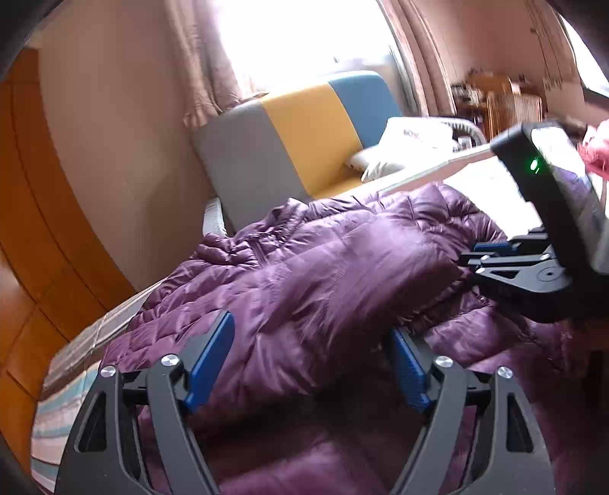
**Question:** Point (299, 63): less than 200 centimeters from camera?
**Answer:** yes

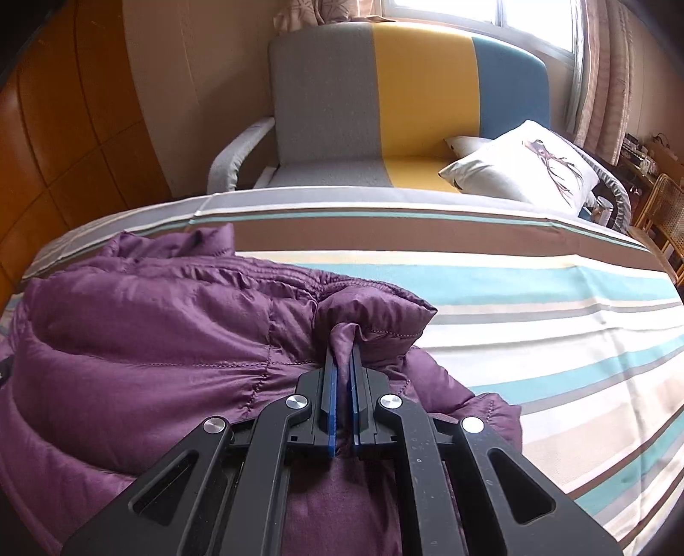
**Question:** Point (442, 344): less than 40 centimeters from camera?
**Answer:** yes

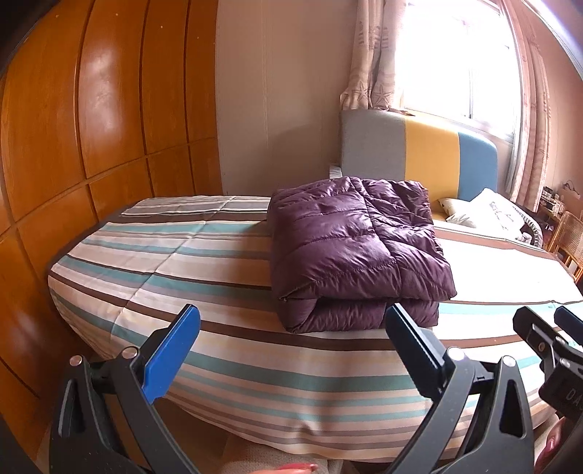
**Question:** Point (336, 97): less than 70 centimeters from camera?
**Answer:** no

